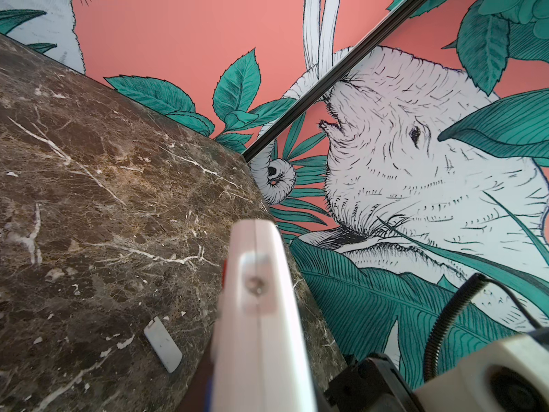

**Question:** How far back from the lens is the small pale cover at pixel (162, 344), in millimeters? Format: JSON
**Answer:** {"estimate_mm": 275}

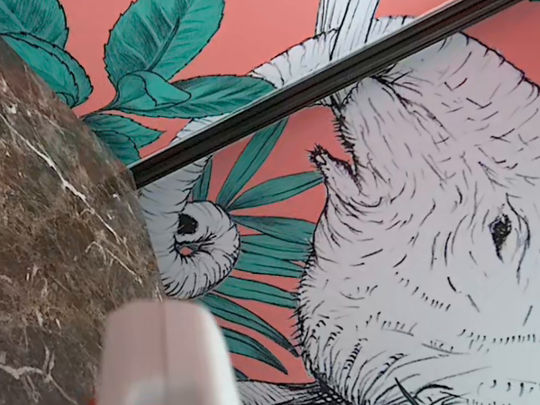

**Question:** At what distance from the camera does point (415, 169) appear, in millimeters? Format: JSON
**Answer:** {"estimate_mm": 919}

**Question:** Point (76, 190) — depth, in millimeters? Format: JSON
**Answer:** {"estimate_mm": 638}

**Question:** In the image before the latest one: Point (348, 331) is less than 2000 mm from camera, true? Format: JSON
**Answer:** {"estimate": true}

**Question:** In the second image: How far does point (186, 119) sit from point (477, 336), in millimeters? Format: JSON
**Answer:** {"estimate_mm": 525}

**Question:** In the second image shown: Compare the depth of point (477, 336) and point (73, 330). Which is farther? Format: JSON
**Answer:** {"estimate": "point (477, 336)"}

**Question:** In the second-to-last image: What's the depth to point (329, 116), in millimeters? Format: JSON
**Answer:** {"estimate_mm": 825}

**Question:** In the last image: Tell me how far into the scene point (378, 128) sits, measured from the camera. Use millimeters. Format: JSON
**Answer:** {"estimate_mm": 954}

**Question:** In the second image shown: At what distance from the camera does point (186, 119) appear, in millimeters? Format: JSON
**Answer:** {"estimate_mm": 940}

